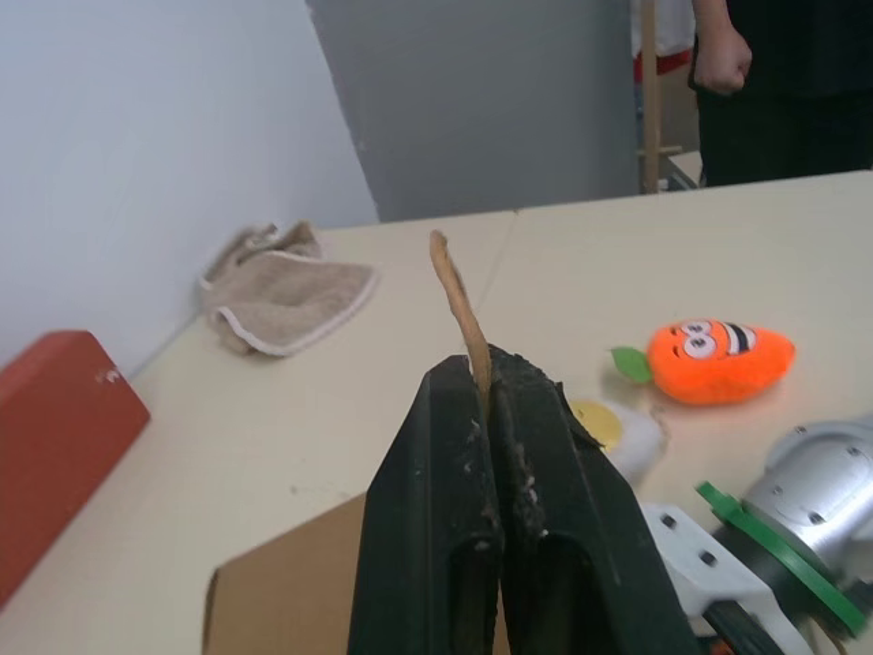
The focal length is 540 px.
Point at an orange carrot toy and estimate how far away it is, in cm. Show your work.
Location: (704, 362)
Opposite edges: (703, 319), (703, 404)
Apparent size = 404 − 319 = 85 px
True size ≈ 5.8 cm
Distance from the camera = focal length × true size / apparent size = 540 × 5.8 / 85 = 36.8 cm
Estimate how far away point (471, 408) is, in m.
0.072
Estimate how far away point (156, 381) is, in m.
0.619
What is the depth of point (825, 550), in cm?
21.3
